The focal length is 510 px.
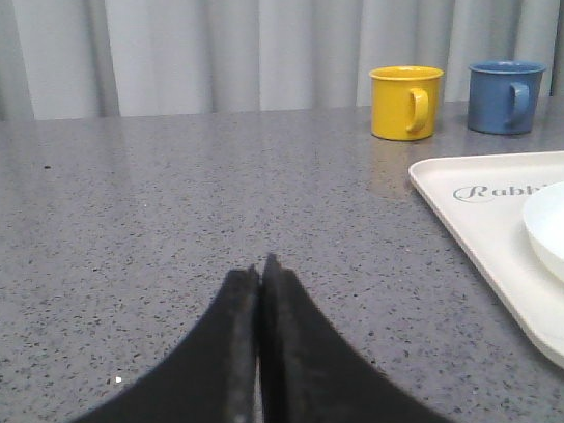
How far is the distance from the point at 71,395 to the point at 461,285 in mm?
210

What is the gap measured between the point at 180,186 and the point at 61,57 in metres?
0.358

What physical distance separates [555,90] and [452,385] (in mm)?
644

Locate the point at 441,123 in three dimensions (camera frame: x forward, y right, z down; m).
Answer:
(0.618, 0.191, -0.106)

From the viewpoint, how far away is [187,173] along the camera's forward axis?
19.23 inches

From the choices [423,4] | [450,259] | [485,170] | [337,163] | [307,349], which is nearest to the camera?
[307,349]

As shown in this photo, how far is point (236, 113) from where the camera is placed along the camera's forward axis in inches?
28.27

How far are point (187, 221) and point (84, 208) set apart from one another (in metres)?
0.097

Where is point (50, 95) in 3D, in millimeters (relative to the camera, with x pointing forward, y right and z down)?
(699, -325, -162)

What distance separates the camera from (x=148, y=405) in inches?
2.56

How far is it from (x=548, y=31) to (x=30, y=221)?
66.4cm

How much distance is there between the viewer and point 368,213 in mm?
388

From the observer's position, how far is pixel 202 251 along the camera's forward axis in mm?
342

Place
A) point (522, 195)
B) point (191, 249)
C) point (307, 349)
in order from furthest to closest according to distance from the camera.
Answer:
point (522, 195) → point (191, 249) → point (307, 349)

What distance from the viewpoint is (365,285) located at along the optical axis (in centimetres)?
29.7

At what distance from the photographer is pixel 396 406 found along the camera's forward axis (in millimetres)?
68

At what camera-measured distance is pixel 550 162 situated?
457 mm

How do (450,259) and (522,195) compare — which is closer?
(450,259)

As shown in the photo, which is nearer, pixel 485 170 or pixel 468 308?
pixel 468 308

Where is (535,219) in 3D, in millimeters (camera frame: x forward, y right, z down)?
(338, 163, 5)

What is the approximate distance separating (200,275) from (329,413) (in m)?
0.256

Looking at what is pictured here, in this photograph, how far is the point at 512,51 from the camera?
70.4 cm

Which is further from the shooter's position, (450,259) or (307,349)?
(450,259)
